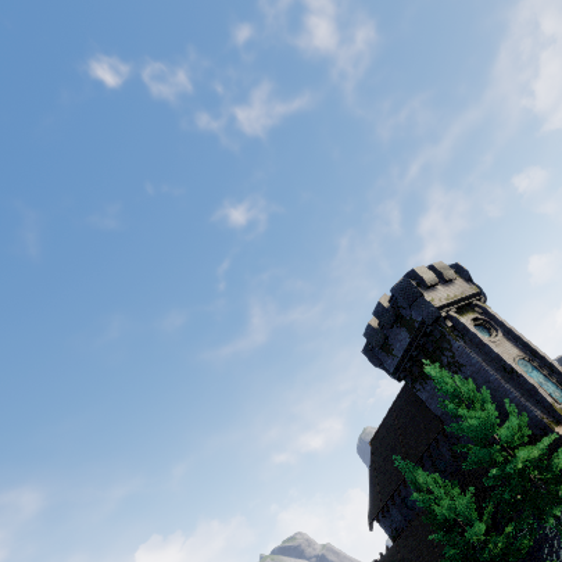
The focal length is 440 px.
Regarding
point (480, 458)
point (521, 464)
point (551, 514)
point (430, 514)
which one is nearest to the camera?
point (551, 514)

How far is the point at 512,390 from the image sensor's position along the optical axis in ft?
80.3

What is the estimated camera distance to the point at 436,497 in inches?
898

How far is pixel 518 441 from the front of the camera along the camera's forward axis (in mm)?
18873

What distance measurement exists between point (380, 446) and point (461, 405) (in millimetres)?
18911

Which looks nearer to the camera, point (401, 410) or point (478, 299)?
point (478, 299)

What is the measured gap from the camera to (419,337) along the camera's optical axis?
1145 inches

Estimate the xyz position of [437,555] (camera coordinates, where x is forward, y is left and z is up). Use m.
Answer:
(27.14, -10.86, -18.91)

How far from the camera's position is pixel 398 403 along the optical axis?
36.2 m

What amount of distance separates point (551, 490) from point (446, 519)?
22.1ft

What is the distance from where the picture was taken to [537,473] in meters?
18.2

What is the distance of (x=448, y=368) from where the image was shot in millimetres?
28017

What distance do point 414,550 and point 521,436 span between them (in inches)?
647

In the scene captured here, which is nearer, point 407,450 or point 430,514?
point 430,514

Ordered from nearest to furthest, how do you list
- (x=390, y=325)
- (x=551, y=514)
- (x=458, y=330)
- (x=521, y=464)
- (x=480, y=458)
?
(x=551, y=514) → (x=521, y=464) → (x=480, y=458) → (x=458, y=330) → (x=390, y=325)

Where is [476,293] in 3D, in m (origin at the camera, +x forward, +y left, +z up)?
(31.06, -14.67, -1.03)

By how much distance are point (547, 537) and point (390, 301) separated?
56.3ft

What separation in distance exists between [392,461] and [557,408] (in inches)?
627

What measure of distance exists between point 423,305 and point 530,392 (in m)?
8.51

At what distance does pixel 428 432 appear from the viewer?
30.4 m

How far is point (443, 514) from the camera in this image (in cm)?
2138

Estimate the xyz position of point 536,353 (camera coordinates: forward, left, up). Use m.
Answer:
(27.11, -17.25, -4.87)

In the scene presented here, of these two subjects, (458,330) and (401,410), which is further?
(401,410)
